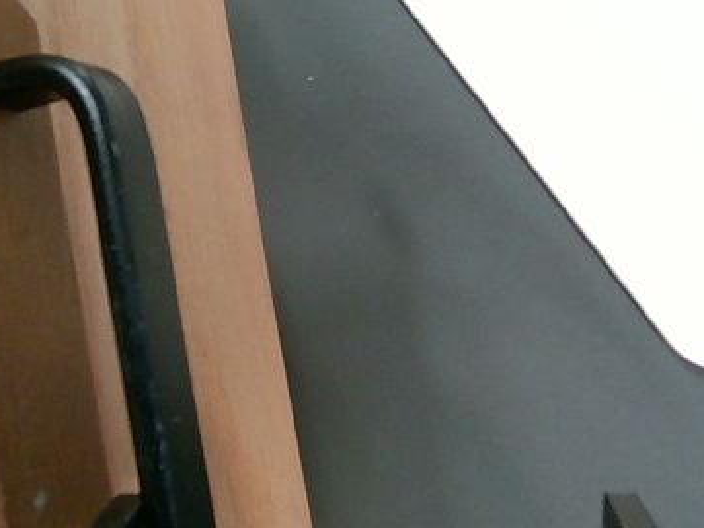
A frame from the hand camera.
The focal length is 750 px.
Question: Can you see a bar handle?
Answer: Yes.

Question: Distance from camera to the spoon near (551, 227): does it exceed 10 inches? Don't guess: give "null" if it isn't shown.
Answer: null

